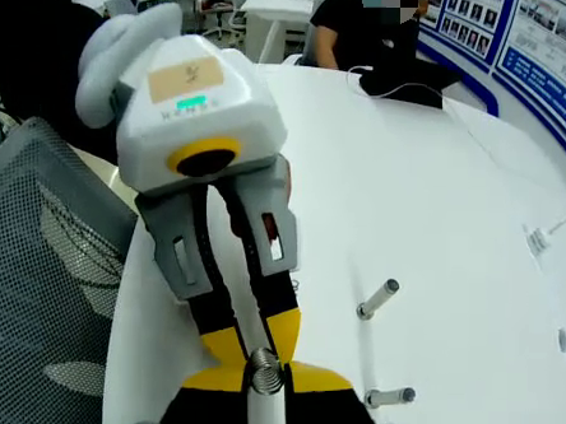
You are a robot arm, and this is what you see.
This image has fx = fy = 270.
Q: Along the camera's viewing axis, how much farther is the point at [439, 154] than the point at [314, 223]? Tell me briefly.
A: Roughly 5.2 inches.
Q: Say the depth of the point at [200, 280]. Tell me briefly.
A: Looks like 5.2 inches.
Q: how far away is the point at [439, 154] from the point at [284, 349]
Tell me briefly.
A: Straight line: 16.9 inches.
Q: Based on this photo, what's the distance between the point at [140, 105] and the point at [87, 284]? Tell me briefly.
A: About 8.5 inches apart.
